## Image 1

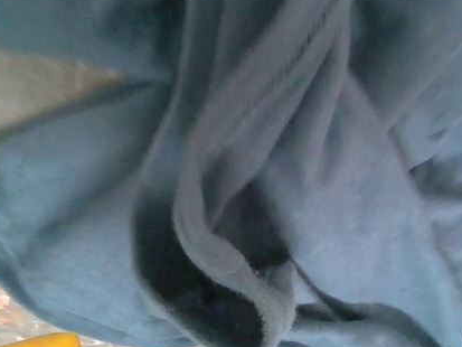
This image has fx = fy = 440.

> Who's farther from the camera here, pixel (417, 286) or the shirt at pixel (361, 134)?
pixel (417, 286)
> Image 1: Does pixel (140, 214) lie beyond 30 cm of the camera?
no
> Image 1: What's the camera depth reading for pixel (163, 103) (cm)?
14.6 cm
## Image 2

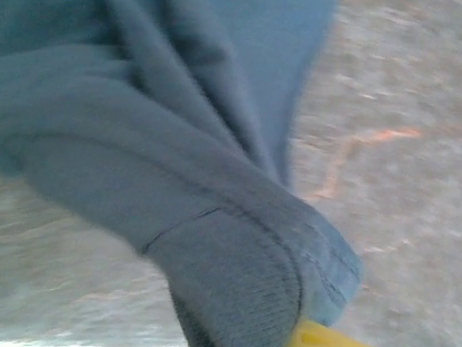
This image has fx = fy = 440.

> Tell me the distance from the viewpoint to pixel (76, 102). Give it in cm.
18.6 cm
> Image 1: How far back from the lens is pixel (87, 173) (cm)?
14.8 cm
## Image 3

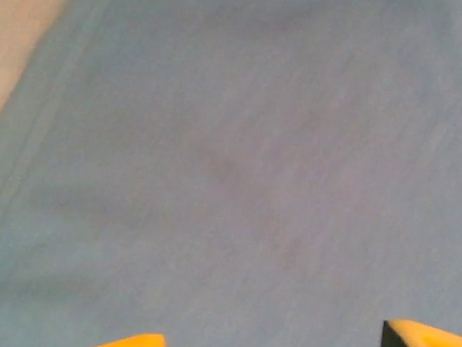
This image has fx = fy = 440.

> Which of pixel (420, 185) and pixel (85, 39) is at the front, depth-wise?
pixel (85, 39)
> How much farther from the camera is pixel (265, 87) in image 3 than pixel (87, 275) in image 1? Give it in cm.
5.0 cm
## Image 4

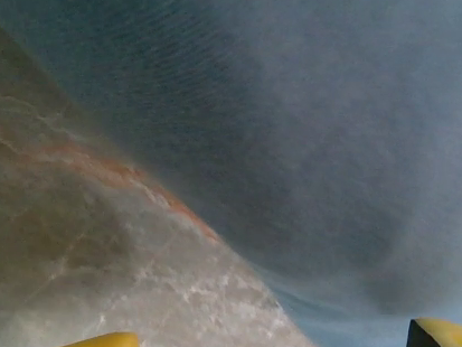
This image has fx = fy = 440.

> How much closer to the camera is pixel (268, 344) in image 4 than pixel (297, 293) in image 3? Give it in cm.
6.6 cm
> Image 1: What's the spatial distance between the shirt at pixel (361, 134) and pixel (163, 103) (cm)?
6.8 cm
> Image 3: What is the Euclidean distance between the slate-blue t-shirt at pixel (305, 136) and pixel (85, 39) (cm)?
10.5 cm
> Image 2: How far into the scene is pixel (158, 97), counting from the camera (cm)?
20.3 cm
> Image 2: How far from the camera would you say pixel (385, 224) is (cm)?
31.5 cm
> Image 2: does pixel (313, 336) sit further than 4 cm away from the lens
yes
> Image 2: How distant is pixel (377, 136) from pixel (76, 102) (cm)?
21.0 cm
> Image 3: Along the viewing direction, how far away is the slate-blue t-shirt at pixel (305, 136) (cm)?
21.0 cm
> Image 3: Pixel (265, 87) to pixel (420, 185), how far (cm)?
9.8 cm
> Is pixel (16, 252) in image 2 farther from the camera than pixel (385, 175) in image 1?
yes
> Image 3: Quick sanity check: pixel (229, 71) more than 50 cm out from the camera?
no
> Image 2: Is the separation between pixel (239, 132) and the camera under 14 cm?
no
